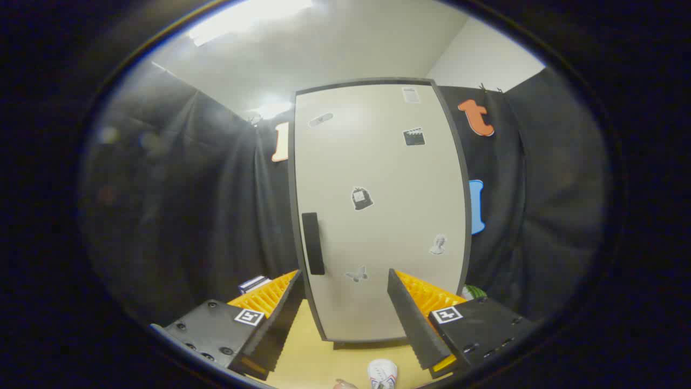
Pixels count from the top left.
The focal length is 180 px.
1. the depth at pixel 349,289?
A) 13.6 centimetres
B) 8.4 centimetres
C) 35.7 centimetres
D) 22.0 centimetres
C)
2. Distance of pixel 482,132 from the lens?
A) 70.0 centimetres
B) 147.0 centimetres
A)
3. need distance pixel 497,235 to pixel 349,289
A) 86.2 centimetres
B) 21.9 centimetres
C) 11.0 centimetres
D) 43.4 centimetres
A)
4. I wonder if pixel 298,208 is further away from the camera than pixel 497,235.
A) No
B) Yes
A)
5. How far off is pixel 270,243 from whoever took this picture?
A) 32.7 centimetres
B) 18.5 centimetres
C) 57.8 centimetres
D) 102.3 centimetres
D)
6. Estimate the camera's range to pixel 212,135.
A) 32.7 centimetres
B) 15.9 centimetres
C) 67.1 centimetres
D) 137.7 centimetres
C)
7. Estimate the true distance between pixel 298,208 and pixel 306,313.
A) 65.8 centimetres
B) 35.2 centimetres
A)
